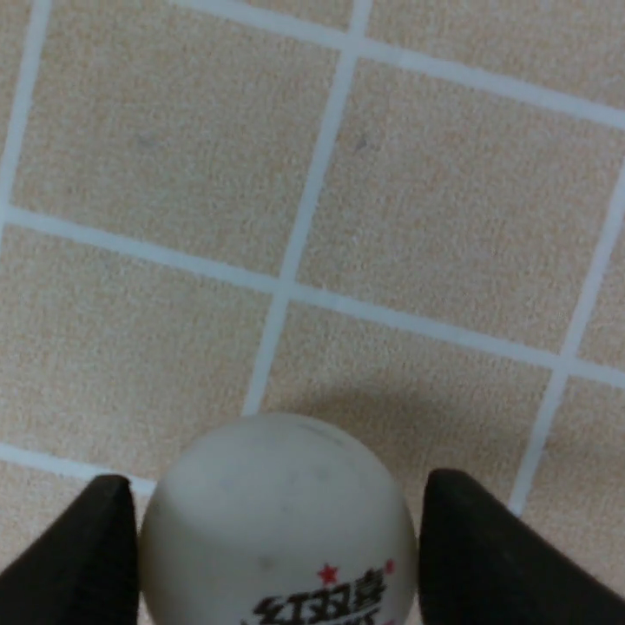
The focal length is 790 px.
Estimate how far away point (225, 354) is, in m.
0.131
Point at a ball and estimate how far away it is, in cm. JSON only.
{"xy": [278, 530], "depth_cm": 9.8}
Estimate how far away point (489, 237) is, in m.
0.128
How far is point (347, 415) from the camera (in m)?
0.132
